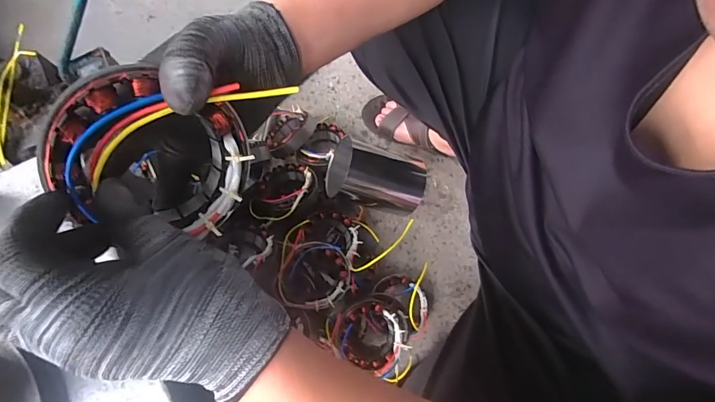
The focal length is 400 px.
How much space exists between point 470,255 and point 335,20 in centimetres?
62.7

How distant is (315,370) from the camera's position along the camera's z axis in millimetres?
233

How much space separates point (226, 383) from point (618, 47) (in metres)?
0.303

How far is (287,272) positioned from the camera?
0.684 metres

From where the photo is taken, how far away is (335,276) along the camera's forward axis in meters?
0.753

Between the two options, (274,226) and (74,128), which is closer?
(74,128)

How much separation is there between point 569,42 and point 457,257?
62.1 cm

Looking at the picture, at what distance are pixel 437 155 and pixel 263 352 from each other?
0.728 m

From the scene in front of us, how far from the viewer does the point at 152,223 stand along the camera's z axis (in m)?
0.225

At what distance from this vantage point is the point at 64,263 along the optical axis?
7.51 inches

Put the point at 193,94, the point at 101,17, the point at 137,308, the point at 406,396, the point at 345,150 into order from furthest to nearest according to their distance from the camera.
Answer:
the point at 101,17, the point at 345,150, the point at 406,396, the point at 193,94, the point at 137,308

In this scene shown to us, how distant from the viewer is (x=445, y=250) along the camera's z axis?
0.837 metres

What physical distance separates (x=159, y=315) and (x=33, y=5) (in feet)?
4.101

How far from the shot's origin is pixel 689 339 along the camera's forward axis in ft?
0.711

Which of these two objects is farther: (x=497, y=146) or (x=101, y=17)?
(x=101, y=17)

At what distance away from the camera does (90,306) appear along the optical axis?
0.591 feet

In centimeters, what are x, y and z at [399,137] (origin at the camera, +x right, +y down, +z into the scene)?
(9.1, -13.8, 87.5)

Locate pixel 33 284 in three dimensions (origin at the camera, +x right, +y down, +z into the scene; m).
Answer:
(-0.141, 0.037, 0.175)

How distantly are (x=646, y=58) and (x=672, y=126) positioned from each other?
0.142 ft

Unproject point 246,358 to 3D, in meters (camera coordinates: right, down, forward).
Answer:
(-0.060, 0.085, 0.219)

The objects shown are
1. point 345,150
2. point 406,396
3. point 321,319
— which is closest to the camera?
point 406,396

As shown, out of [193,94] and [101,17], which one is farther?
[101,17]

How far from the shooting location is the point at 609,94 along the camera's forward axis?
0.260 metres
